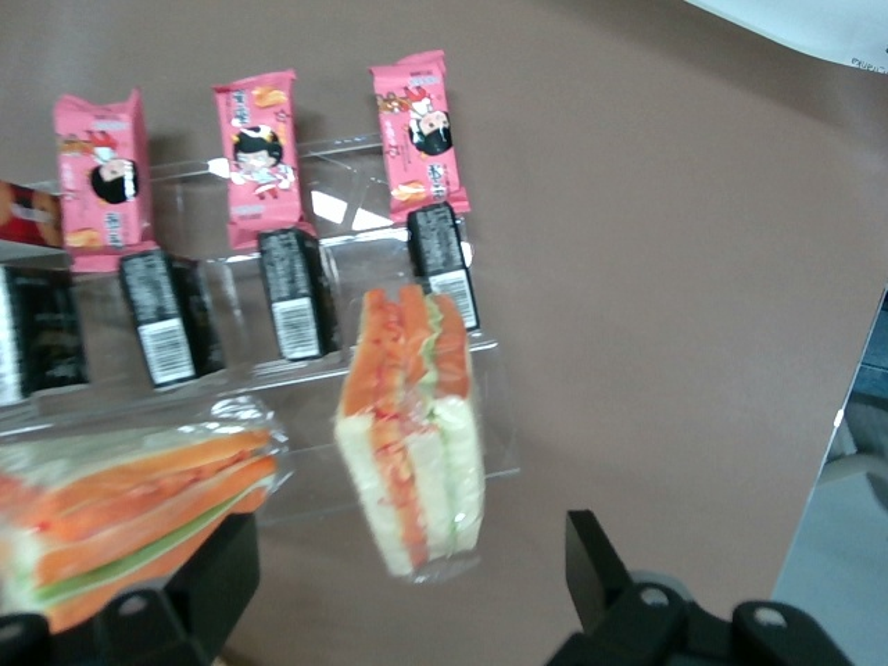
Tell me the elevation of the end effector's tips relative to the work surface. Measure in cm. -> 28.8
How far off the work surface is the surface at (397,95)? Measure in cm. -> 6.9
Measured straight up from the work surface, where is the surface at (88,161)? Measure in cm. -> 6.9
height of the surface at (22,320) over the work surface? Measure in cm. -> 14.3
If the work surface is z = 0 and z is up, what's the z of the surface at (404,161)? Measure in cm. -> 6.7
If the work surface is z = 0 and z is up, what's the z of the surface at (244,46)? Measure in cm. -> 0.0
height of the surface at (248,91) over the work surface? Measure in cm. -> 6.8
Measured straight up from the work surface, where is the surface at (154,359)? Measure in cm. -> 14.6
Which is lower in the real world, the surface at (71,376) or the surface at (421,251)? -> surface at (71,376)
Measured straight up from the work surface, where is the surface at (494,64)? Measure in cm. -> 0.0
